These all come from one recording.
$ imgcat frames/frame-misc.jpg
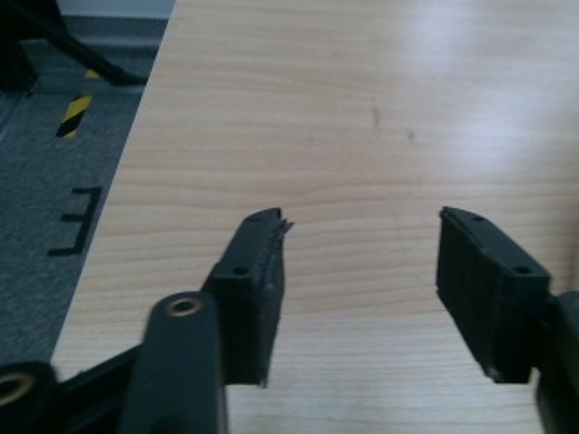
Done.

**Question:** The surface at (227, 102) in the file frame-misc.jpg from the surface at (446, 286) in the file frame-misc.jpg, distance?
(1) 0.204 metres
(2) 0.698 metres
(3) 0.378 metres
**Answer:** 1

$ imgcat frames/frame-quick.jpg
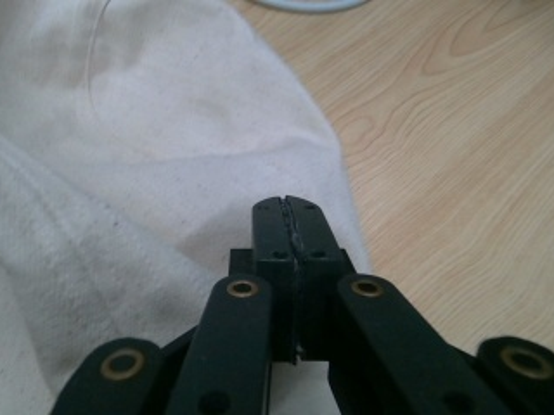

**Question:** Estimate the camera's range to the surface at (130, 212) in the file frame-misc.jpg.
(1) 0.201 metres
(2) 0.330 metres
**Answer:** 1

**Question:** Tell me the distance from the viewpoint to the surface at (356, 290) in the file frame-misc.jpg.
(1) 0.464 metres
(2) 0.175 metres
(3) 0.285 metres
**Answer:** 2

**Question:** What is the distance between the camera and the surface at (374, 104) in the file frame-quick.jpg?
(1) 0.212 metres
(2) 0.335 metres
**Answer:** 1

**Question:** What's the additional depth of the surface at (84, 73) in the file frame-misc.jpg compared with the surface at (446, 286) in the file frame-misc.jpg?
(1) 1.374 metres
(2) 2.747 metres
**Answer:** 1

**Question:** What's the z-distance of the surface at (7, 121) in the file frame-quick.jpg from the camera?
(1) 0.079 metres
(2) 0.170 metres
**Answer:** 2

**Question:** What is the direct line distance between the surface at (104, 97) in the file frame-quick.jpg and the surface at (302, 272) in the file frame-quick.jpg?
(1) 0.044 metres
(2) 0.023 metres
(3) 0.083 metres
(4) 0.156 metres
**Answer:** 4

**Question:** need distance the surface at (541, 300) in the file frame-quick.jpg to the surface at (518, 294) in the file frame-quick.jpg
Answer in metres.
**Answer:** 0.010 metres.

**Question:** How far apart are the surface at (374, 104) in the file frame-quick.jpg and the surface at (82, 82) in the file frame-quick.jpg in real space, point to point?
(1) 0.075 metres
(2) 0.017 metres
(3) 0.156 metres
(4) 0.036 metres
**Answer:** 3

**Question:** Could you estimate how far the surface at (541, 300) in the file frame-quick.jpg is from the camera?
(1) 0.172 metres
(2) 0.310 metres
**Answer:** 1

